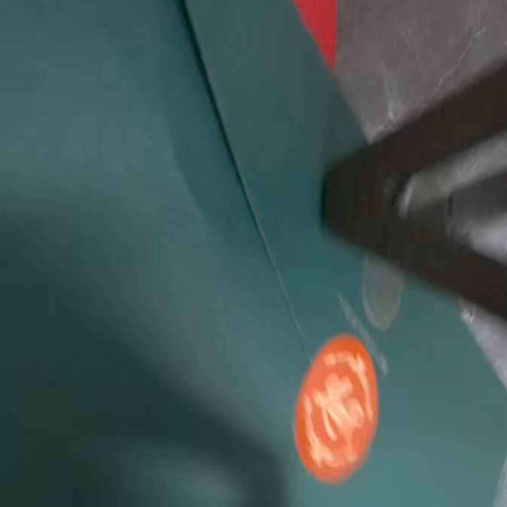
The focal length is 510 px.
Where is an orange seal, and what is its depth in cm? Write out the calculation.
Position in the image: (336, 416)
Edges: (334, 483), (339, 336)
Size in the image = sqrt((339 - 334)**2 + (483 - 336)**2) = 147 px
True size ~ 3.7 cm
Depth = focal length * true size / size in the image = 510 * 3.7 / 147 = 12.8 cm
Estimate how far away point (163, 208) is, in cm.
9.7
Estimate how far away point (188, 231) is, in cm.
10.1
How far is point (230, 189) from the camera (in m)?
0.10
